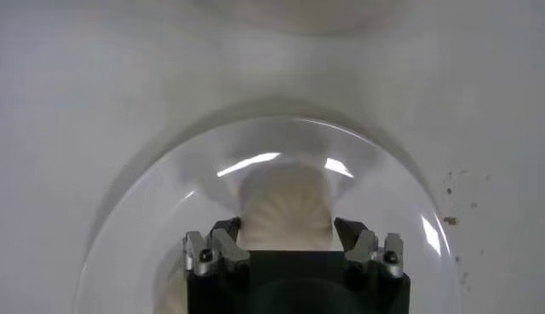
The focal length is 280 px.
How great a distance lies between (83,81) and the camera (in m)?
0.23

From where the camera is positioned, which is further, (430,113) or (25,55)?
(430,113)

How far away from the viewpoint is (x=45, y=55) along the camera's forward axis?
22.6 cm

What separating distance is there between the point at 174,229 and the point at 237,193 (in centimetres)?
5.9

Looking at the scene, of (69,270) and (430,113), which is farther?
(430,113)

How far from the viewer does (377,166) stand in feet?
0.86

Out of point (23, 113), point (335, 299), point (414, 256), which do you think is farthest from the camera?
point (414, 256)

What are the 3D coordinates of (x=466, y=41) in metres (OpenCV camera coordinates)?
(0.211, -0.133, 0.305)

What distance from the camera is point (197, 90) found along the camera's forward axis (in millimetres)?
251

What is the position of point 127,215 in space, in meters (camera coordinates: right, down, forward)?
(-0.117, 0.042, 0.222)

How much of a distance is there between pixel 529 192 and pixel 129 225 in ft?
1.38

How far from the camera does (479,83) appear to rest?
1.011 feet

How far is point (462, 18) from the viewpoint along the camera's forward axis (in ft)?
0.99

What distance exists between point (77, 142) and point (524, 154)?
458 millimetres

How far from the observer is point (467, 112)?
30.5 cm

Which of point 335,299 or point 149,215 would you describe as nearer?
point 335,299

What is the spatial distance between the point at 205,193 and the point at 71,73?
5.80 inches

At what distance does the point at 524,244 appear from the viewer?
31.7cm

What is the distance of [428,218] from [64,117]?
1.105ft

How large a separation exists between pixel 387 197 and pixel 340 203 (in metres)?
0.05

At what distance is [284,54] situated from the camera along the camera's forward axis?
27.0cm

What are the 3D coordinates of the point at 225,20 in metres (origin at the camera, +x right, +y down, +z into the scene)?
(-0.046, -0.131, 0.258)

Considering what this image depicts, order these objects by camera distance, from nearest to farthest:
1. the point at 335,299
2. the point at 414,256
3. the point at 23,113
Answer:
1. the point at 335,299
2. the point at 23,113
3. the point at 414,256
